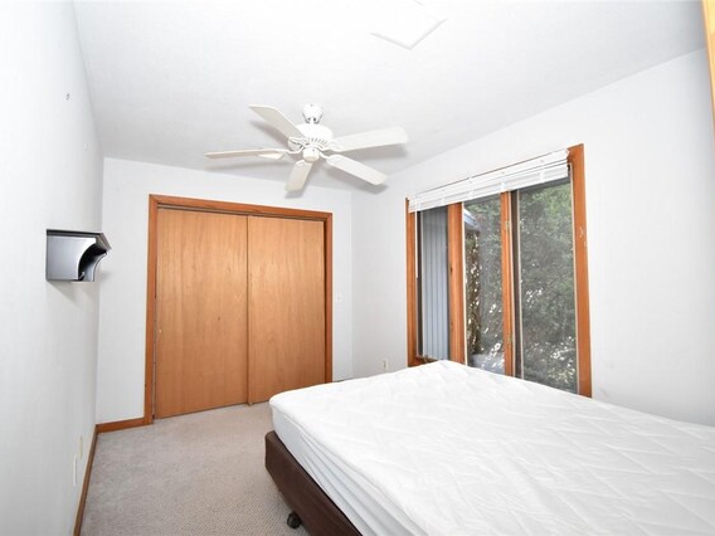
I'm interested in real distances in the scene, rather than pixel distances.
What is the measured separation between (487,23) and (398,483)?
1.91 metres

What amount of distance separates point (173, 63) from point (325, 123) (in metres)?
1.00

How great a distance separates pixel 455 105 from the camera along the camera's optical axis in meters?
2.28

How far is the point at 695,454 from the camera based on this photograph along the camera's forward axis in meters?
1.35

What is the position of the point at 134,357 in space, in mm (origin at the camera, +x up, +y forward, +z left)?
(-816, 3053, 2031)

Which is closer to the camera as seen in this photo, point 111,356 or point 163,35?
point 163,35

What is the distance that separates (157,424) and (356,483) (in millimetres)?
2658

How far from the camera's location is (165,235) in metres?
3.27

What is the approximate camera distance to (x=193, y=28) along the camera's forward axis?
59.9 inches

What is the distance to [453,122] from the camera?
2523 mm

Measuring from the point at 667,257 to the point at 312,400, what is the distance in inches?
80.3

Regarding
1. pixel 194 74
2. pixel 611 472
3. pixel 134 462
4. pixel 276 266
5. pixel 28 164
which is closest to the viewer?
pixel 28 164

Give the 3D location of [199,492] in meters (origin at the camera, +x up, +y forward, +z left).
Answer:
(-1.39, 2.09, 0.98)

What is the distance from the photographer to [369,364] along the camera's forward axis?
3965 mm

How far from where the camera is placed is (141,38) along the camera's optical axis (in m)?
1.58

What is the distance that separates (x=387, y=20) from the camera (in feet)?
4.95

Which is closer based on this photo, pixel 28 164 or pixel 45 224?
pixel 28 164

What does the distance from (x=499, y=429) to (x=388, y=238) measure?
243 centimetres

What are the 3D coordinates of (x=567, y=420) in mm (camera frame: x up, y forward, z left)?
(-720, 1663, -982)

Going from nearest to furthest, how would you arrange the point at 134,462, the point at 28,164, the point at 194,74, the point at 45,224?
the point at 28,164
the point at 45,224
the point at 194,74
the point at 134,462

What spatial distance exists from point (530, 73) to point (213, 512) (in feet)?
9.96

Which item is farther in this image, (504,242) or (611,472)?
(504,242)

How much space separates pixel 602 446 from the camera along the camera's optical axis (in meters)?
1.43
